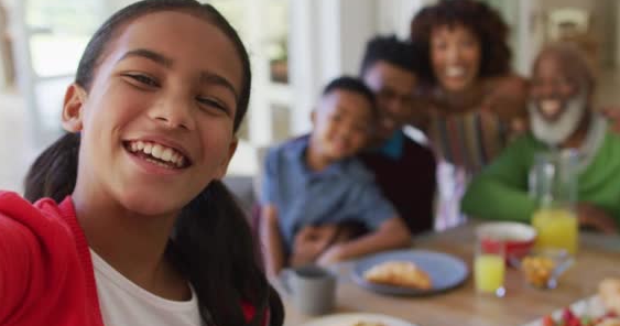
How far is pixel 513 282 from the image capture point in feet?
4.84

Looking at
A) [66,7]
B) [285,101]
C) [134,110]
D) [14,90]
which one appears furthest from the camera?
[14,90]

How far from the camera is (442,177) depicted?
265 centimetres

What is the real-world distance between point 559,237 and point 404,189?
55 cm

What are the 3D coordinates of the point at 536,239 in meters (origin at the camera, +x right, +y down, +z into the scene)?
(0.58, 0.20, 1.71)

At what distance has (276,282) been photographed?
1.48 metres

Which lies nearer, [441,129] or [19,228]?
[19,228]

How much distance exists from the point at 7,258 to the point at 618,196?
176 cm

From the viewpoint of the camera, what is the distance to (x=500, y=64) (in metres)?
2.23

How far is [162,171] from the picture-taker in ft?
2.35

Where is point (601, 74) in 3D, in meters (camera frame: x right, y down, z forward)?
(3.12, -0.95, 7.19)

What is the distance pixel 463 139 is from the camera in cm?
219

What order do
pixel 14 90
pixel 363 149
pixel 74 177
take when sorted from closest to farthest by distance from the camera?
pixel 74 177 < pixel 363 149 < pixel 14 90

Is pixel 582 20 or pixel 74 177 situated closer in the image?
pixel 74 177

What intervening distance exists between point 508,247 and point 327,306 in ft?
1.72

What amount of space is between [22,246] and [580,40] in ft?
18.9

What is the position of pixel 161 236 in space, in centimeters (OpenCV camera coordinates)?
(-18, 9, 83)

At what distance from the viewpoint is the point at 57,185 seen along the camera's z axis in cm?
85

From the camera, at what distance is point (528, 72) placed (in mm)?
4196

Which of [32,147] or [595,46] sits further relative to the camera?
[595,46]

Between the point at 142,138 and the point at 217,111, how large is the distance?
0.10 m

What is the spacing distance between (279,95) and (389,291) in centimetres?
193

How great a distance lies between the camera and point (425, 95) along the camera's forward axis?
2166 millimetres
